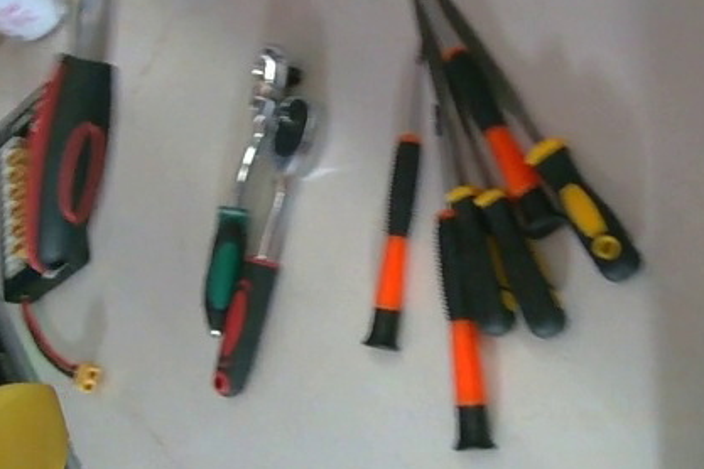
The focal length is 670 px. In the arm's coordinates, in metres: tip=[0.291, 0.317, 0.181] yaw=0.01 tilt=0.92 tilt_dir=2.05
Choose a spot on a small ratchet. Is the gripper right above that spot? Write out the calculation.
Small ratchet: at (223, 264)
Where the gripper would land: (637, 410)
Error right in the picture ~ -0.186 m
Error up in the picture ~ 0.067 m
Picture right, in the arm's axes = (cos(yaw), sin(yaw)) = (cos(0.01), sin(0.01)) = (1.000, 0.010)
Picture up, in the arm's axes = (-sin(yaw), cos(yaw)) = (-0.010, 1.000)
Move = error right * picture right + error up * picture up = -0.186 * (1.000, 0.010) + 0.067 * (-0.010, 1.000) = (-0.187, 0.065) m
Target = tip + move = (0.291, 0.317) + (-0.187, 0.065) = (0.104, 0.382) m
Length of the move = sqrt((-0.187)**2 + 0.065**2) = 0.198 m
Lined up (within 0.02 m)? 0.198 >= 0.02, so no
